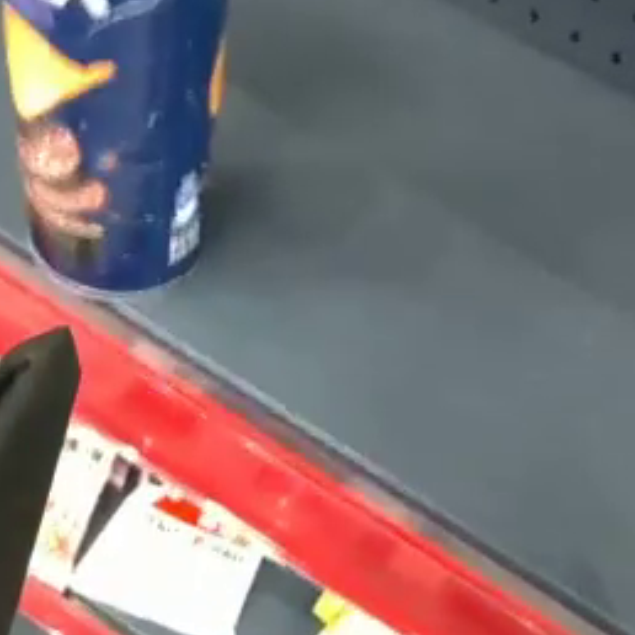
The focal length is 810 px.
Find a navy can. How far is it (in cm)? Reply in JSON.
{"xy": [114, 6], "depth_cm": 18.6}
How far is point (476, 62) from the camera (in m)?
0.431
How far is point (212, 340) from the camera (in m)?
0.292
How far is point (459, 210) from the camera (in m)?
0.362
